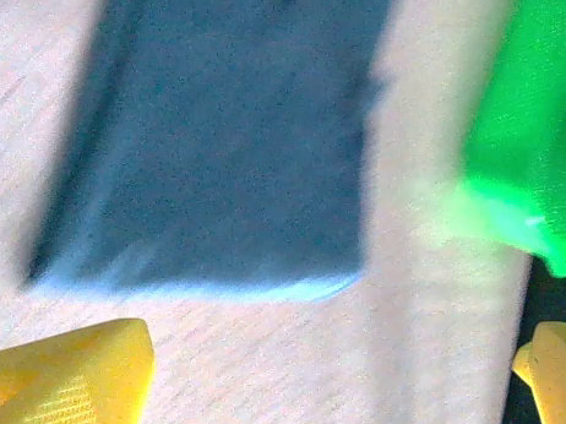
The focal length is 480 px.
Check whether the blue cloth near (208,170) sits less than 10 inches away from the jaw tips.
Yep.
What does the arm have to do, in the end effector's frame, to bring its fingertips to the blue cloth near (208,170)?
Left: 2.9 inches; down: 1.9 inches; forward: 6.6 inches.
